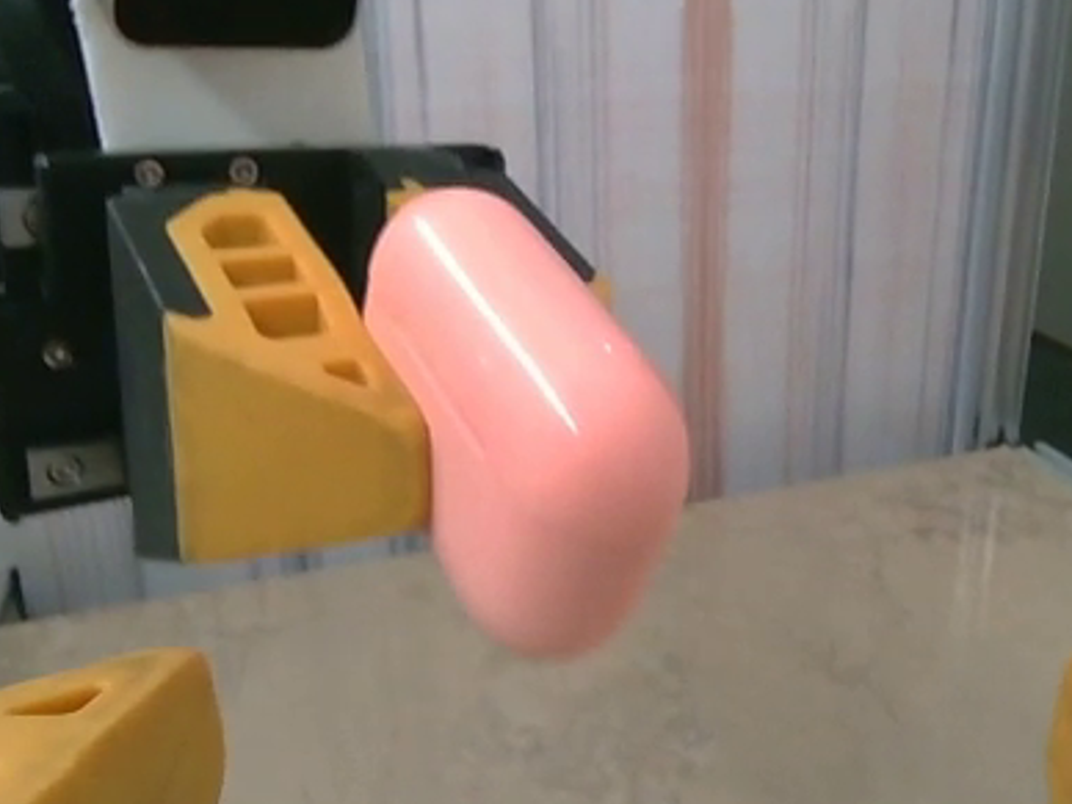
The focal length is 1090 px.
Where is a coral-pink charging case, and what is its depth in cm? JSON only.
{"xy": [551, 413], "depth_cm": 12.0}
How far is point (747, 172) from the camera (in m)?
0.782
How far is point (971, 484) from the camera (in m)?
0.791
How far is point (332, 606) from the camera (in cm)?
65.4
